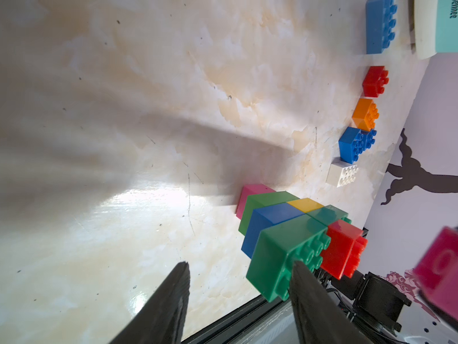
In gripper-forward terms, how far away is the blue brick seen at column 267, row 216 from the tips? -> It's 4.0 cm.
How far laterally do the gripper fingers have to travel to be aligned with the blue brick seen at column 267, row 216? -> 2.0 cm to the right, roughly.
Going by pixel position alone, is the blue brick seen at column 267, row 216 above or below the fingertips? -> In the picture, the blue brick seen at column 267, row 216 is above the fingertips.
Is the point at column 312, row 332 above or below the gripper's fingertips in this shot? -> The point at column 312, row 332 appears below the gripper's fingertips in the shot.
